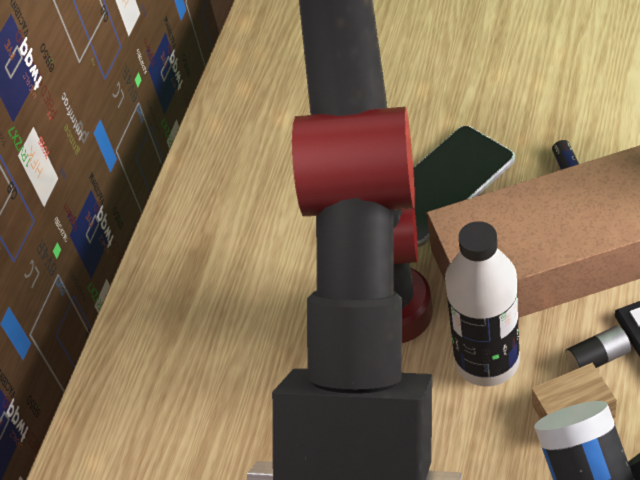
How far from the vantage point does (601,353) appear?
1.039m

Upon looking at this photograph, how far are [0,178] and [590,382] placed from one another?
556 millimetres

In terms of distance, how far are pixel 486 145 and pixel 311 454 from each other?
2.137ft

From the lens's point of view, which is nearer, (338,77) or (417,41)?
(338,77)

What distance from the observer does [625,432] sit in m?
1.014

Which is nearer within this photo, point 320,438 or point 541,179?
point 320,438

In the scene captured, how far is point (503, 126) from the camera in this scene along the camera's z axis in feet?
4.097

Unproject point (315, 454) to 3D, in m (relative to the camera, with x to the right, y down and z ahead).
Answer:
(-0.002, 0.112, 0.632)

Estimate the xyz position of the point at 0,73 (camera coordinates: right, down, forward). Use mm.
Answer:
(-287, -150, 1085)

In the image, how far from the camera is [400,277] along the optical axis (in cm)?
105.0

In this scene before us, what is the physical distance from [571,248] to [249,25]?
20.61 inches

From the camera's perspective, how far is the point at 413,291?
109.0 centimetres

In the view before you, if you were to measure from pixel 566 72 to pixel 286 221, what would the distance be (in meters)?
0.343

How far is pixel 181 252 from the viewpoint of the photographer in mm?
1208

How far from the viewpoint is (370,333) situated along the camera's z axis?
2.049 ft

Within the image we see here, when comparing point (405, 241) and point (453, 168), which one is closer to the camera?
point (405, 241)

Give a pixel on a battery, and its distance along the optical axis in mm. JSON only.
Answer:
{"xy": [599, 348], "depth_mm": 1039}

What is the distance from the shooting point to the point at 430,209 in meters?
1.184
